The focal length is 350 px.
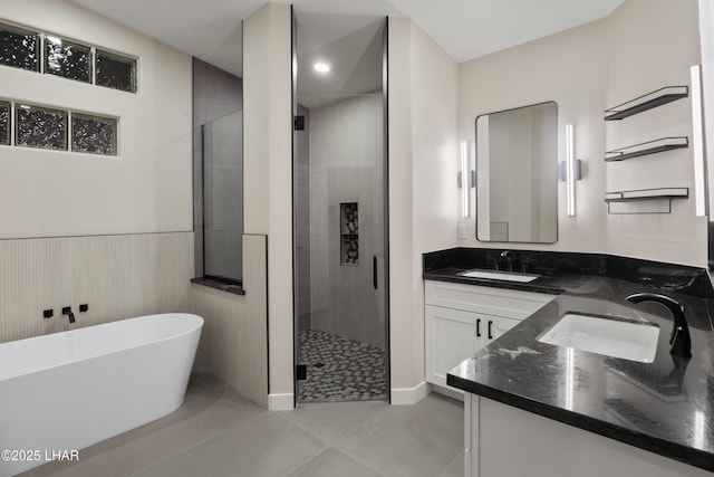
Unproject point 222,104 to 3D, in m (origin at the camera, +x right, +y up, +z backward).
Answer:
(-1.30, 1.29, -3.38)

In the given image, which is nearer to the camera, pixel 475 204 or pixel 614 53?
pixel 614 53

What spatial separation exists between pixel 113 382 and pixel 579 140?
11.7ft

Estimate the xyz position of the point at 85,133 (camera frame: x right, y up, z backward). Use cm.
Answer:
(-200, 77, -258)

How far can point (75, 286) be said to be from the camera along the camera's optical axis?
8.33ft

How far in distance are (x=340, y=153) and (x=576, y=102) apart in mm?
1817

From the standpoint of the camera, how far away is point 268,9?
240 centimetres

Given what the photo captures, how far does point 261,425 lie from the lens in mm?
2312

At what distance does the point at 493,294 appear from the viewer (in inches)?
94.3

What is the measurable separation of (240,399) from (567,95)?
11.1 feet

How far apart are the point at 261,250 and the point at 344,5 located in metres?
1.76

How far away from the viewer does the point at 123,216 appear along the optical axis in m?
2.79

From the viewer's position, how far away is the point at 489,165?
3.02 metres

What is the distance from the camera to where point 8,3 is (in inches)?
87.0

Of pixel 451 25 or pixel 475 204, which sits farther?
pixel 475 204

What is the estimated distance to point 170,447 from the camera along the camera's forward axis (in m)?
2.07

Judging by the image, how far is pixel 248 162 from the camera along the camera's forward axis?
2.61 metres

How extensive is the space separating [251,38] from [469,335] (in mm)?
2665

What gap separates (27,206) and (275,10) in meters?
2.11

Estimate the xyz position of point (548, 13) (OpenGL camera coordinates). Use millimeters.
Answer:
(1344, 1575, -2459)
